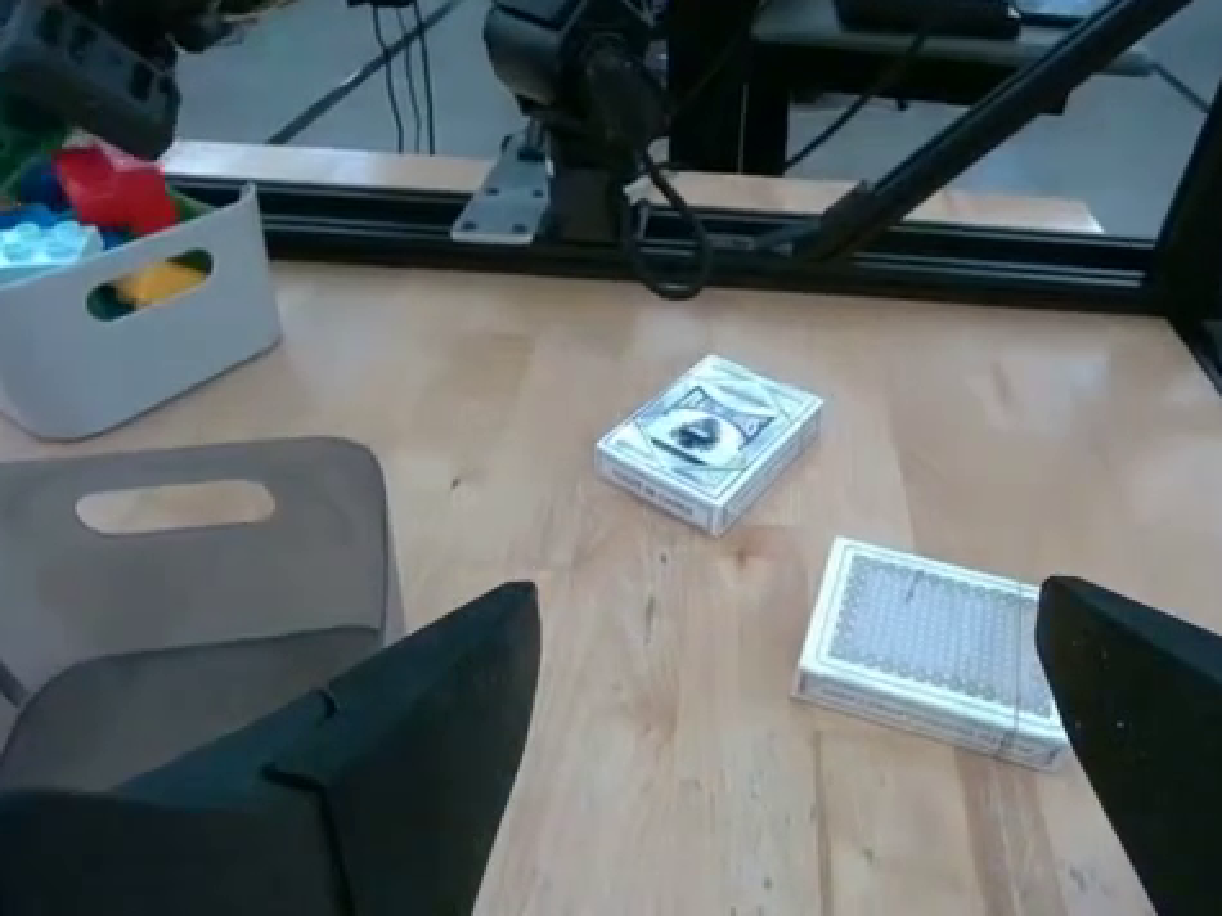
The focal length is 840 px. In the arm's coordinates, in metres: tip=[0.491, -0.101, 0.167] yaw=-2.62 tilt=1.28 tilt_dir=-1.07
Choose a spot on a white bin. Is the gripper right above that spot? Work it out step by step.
White bin: pixel (73, 374)
Where the gripper would land: below the picture
Error right in the picture ≈ -0.277 m
Error up in the picture ≈ 0.232 m
Picture right, in the arm's axes = (cos(yaw), sin(yaw)) = (cos(-2.62), sin(-2.62)) = (-0.867, -0.498)
Picture up, in the arm's axes = (-sin(yaw), cos(yaw)) = (0.498, -0.867)
Move = error right × picture right + error up × picture up = -0.277 × (-0.867, -0.498) + 0.232 × (0.498, -0.867) = (0.356, -0.063) m
Target = tip + move = (0.491, -0.101) + (0.356, -0.063) = (0.847, -0.164) m
Length of the move = √(0.356² + (-0.063)²) = 0.362 m
Lined up (within 0.02 m)? 0.362 ≥ 0.02, so no
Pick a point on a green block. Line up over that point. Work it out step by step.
Green block: pixel (6, 132)
Where the gripper would land: below the picture
Error right in the picture ≈ -0.317 m
Error up in the picture ≈ 0.300 m
Picture right, in the arm's axes = (cos(yaw), sin(yaw)) = (cos(-2.62), sin(-2.62)) = (-0.867, -0.498)
Picture up, in the arm's axes = (-sin(yaw), cos(yaw)) = (0.498, -0.867)
Move = error right × picture right + error up × picture up = -0.317 × (-0.867, -0.498) + 0.300 × (0.498, -0.867) = (0.424, -0.102) m
Target = tip + move = (0.491, -0.101) + (0.424, -0.102) = (0.915, -0.203) m
Length of the move = √(0.424² + (-0.102)²) = 0.436 m
Already lined up (within 0.02 m)? 0.436 ≥ 0.02, so no
